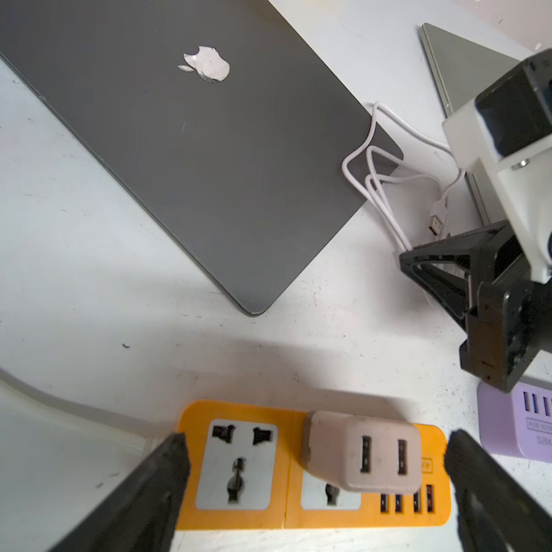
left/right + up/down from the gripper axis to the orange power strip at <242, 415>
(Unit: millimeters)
35 left, 40 down
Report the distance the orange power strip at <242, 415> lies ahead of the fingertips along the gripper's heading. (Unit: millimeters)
43
